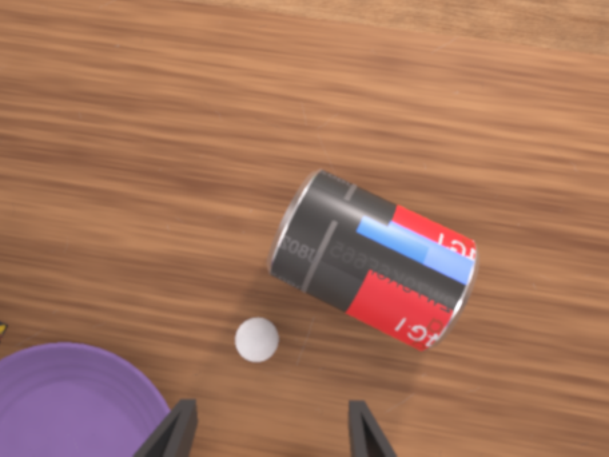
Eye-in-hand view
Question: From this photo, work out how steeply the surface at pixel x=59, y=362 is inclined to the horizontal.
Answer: 32 deg.

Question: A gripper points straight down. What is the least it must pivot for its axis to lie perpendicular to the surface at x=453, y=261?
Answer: 25 deg.

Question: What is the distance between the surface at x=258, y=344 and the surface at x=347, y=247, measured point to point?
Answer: 9.1 centimeters.

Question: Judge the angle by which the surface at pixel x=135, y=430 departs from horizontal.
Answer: 1 deg.

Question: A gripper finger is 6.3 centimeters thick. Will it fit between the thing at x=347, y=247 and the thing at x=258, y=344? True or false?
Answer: False.

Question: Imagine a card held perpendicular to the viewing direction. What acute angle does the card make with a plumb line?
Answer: 82 deg.

